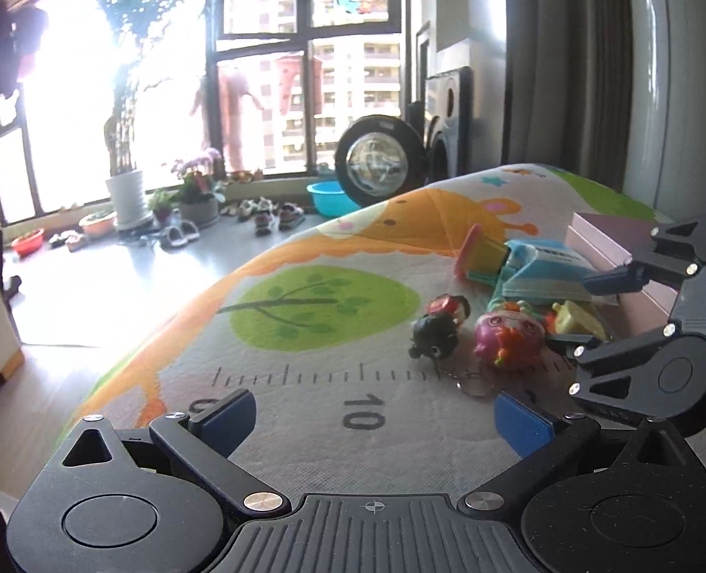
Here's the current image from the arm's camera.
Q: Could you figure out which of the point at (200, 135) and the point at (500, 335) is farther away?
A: The point at (200, 135).
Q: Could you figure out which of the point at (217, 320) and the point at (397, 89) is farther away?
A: The point at (397, 89).
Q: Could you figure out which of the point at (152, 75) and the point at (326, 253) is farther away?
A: The point at (152, 75).
